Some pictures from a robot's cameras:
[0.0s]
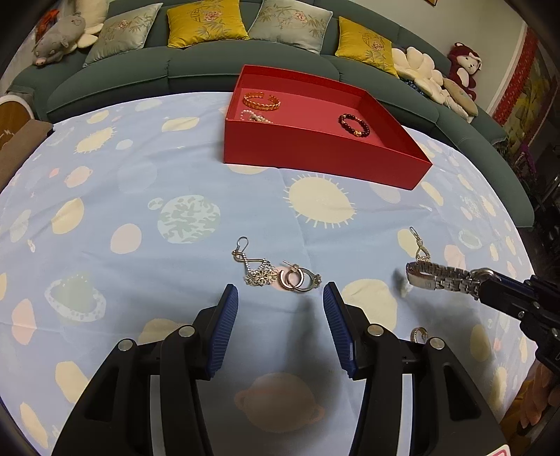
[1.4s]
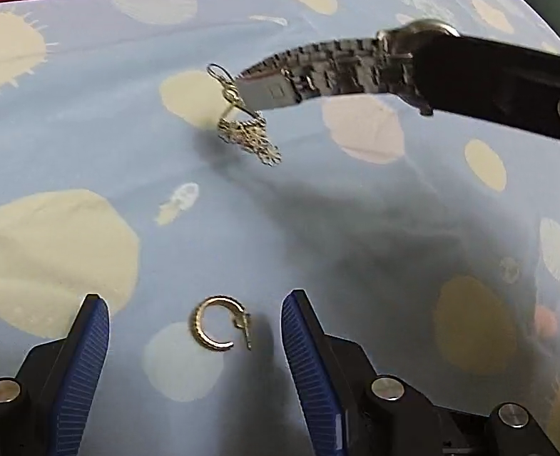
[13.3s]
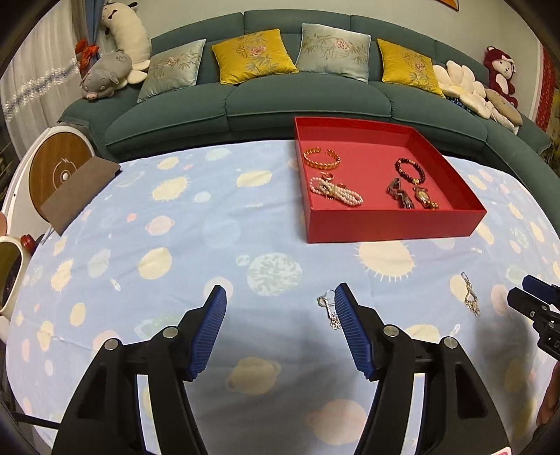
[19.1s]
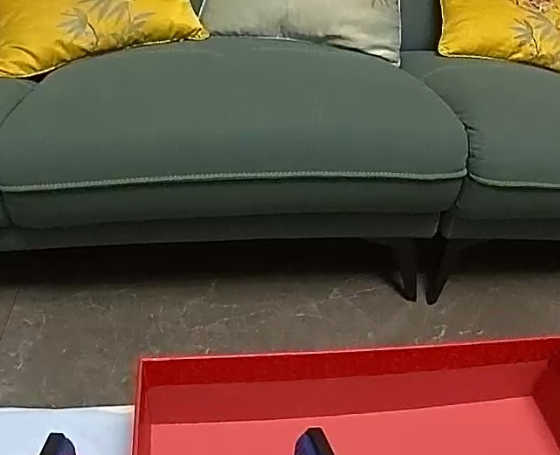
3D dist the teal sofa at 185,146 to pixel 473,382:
21 in
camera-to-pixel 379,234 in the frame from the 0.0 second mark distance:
7 in
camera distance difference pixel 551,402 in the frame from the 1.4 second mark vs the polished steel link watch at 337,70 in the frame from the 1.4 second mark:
2 in
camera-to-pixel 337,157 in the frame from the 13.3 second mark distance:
13 in
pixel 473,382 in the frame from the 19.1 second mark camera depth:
11 in
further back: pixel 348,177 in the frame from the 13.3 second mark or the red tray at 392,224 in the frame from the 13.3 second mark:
pixel 348,177 in the frame from the 13.3 second mark
